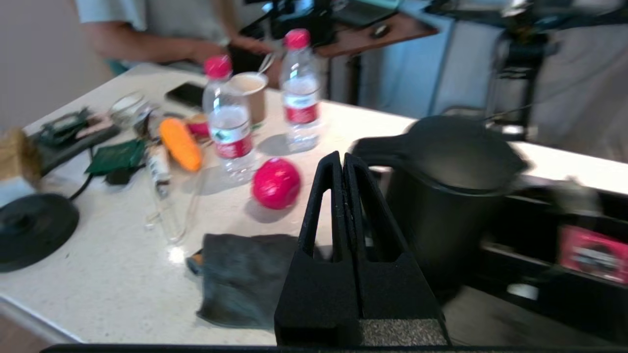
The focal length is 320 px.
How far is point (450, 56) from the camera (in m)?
1.690
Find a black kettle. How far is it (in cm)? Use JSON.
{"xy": [454, 162], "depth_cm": 30.8}
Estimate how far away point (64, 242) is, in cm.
47.8
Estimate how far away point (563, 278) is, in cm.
35.5
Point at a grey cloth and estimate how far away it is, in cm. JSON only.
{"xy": [247, 261], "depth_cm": 40.8}
